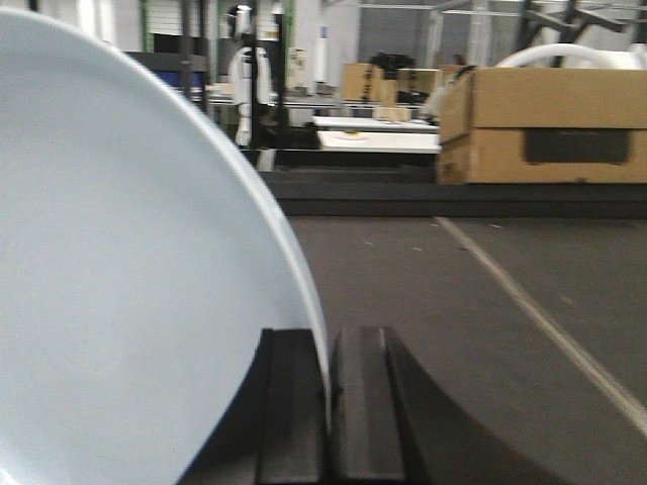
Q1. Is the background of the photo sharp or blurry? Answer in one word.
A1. Blurry

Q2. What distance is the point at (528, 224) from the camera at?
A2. Around 1.178 m.

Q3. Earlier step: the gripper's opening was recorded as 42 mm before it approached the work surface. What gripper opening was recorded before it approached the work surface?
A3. The recorded gripper opening was 42 mm.

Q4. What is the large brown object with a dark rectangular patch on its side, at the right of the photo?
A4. A cardboard box

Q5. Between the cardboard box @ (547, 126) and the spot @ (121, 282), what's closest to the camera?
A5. The spot @ (121, 282).

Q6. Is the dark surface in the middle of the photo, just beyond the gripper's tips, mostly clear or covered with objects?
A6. Mostly clear

